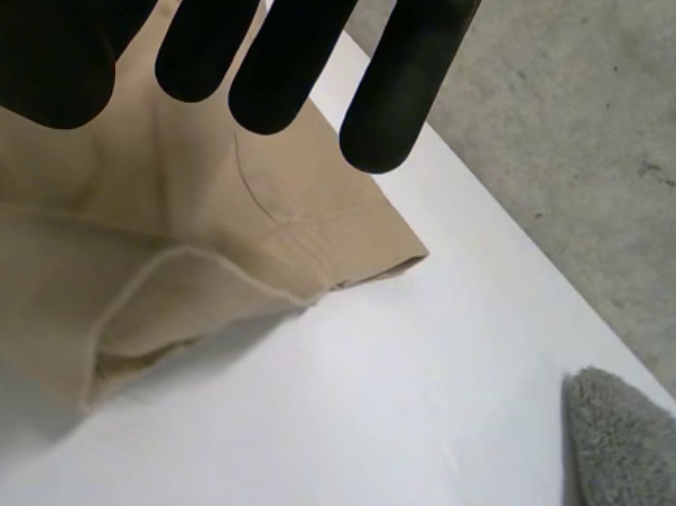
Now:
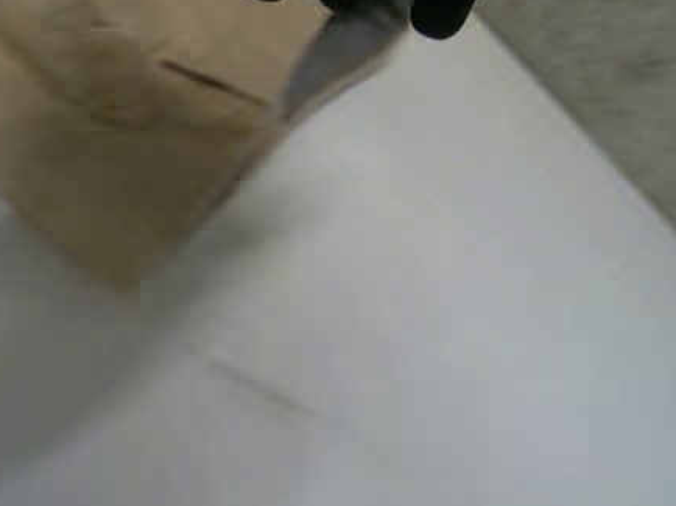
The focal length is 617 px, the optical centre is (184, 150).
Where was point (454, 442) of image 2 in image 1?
[234, 378]
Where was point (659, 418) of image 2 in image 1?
[459, 339]
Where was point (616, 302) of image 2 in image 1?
[420, 233]
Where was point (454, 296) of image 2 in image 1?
[245, 220]
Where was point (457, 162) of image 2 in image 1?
hidden
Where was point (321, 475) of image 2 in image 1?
[39, 431]
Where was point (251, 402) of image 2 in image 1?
out of view
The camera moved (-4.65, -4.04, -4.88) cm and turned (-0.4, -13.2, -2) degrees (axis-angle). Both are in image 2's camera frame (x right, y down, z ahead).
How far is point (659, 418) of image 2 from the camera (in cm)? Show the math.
Match in image 1: (459, 339)
Lens distortion: small
Corrected for the turn = (459, 339) rotated by (0.4, 13.2, 2) degrees = (643, 375)
Shift in y = 375 - 418 = -43 px
Pixels from centre = 375 - 150 = 225 px
Depth = (focal length * move down - pixels from centre * move ahead) / shift = (617 * (-4.04) - 225 * (-4.88)) / (-43) = (-2492.68 - (-1098)) / (-43) = -1394.68 / (-43) = 32.4 cm
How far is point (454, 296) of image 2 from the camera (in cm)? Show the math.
Match in image 1: (245, 220)
Lens distortion: small
Corrected for the turn = (245, 220) rotated by (0.4, 13.2, 2) degrees = (392, 224)
Shift in y = 224 - 296 = -72 px
Pixels from centre = 224 - 150 = 74 px
Depth = (focal length * move down - pixels from centre * move ahead) / shift = (617 * (-4.04) - 74 * (-4.88)) / (-72) = (-2492.68 - (-361.12)) / (-72) = -2131.56 / (-72) = 29.6 cm
